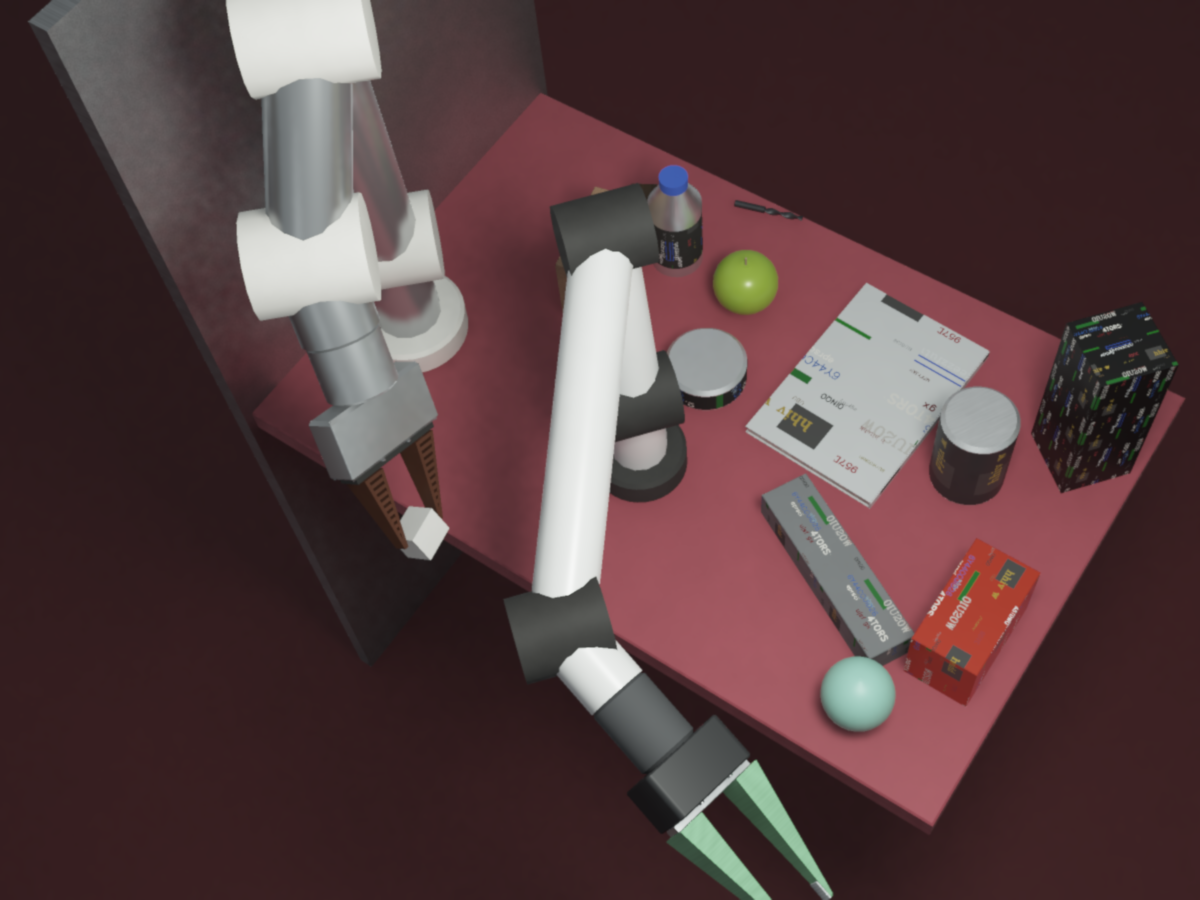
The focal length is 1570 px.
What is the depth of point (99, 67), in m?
1.24
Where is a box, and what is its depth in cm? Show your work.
Position in the image: (836, 571)
Endpoints: (777, 487), (894, 659)
Apparent span = sqrt((894 - 777)**2 + (659 - 487)**2) = 208 px
Physical span ~ 20.1 cm
Distance = focal length * physical span / apparent span = 1570 * 20.1 / 208 = 151.7 cm
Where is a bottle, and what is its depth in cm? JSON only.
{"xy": [677, 223], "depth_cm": 163.5}
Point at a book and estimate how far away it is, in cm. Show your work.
Position in the image: (867, 394)
Endpoints: (811, 348), (925, 437)
Apparent span = sqrt((925 - 811)**2 + (437 - 348)**2) = 145 px
Physical span ~ 15.2 cm
Distance = focal length * physical span / apparent span = 1570 * 15.2 / 145 = 164.6 cm
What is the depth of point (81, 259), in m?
2.66
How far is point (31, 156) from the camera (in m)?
2.79
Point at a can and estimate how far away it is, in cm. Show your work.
Position in the image: (973, 445)
Endpoints: (936, 436), (1011, 455)
Apparent span = sqrt((1011 - 936)**2 + (455 - 436)**2) = 77 px
Physical span ~ 7.1 cm
Distance = focal length * physical span / apparent span = 1570 * 7.1 / 77 = 144.8 cm
